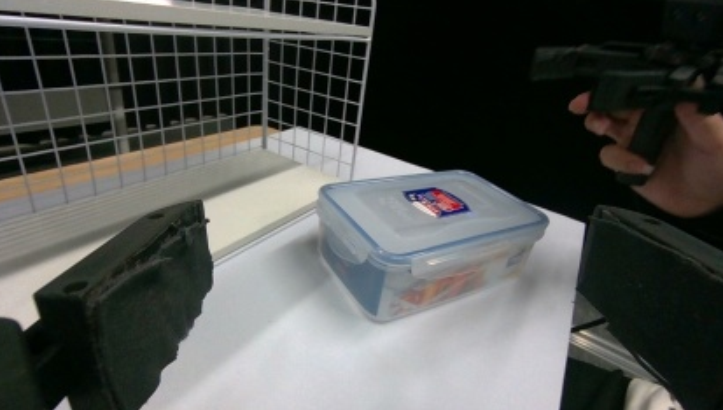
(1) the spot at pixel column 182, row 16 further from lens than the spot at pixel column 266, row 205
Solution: No
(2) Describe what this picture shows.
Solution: A clear plastic container with a blue-edged lid sits on a white surface between two black gripper jaws, beside a white wire-grid rack, with a hand holding a black device in the background.
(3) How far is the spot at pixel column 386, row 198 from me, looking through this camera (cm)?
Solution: As far as I can tell, the spot at pixel column 386, row 198 is 33.7 cm from the camera.
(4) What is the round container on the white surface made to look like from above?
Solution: It isn't round; it's rectangular.
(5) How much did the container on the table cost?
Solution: Can't tell from the photo.
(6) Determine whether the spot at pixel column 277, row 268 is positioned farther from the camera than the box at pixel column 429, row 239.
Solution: Yes
